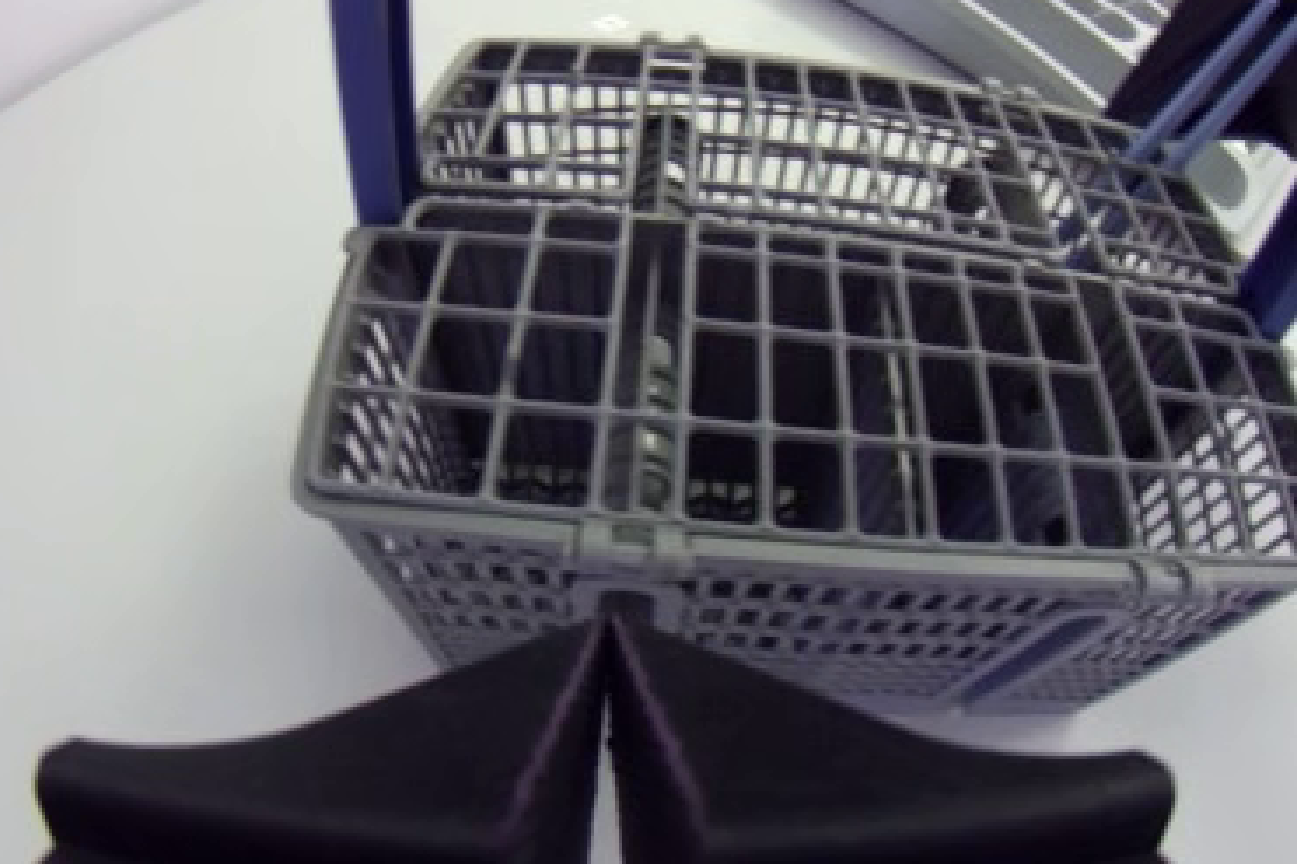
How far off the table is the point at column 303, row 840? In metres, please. Its height is 0.192 meters.
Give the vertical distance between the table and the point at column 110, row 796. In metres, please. It's 0.191 meters up.
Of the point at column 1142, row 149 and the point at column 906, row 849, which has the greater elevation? The point at column 906, row 849 is higher.
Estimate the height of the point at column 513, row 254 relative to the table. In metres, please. Its height is 0.111 meters.
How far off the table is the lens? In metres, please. It's 0.233 meters up.
